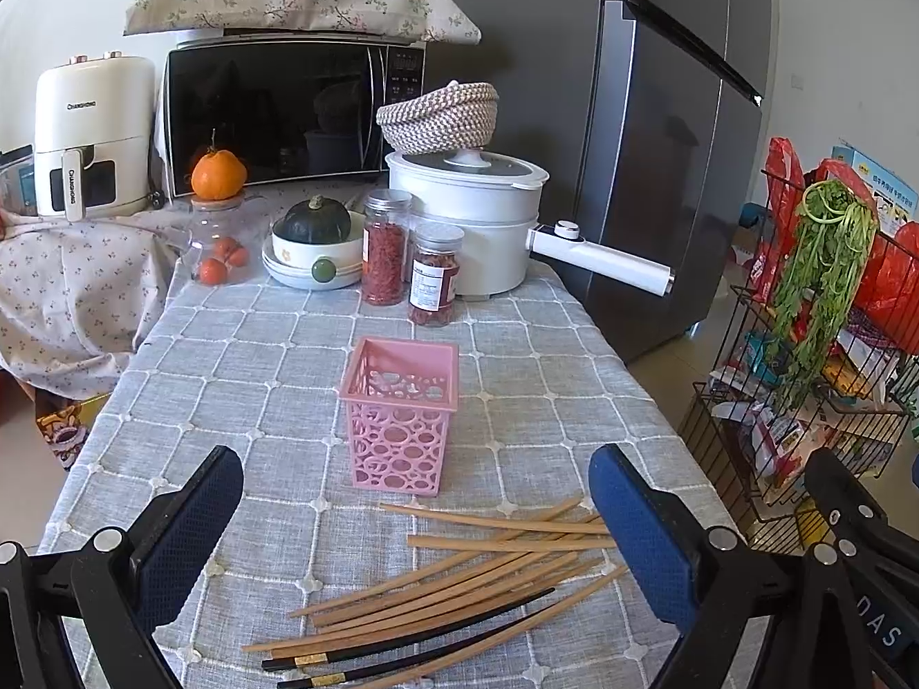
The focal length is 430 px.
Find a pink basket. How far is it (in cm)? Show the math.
Location: (397, 383)
Edges: (391, 491), (403, 340)
Apparent size = sqrt((403 - 391)**2 + (491 - 340)**2) = 151 px
Real size ~ 11.9 cm
Depth = focal length * real size / apparent size = 430 * 11.9 / 151 = 33.9 cm
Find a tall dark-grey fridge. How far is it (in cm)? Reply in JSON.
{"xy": [619, 10], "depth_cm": 47.4}
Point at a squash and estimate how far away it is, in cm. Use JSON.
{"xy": [316, 222], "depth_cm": 56.6}
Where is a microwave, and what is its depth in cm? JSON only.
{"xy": [293, 103], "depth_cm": 60.0}
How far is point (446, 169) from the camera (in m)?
0.542
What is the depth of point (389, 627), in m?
0.221
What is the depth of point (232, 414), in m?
0.374
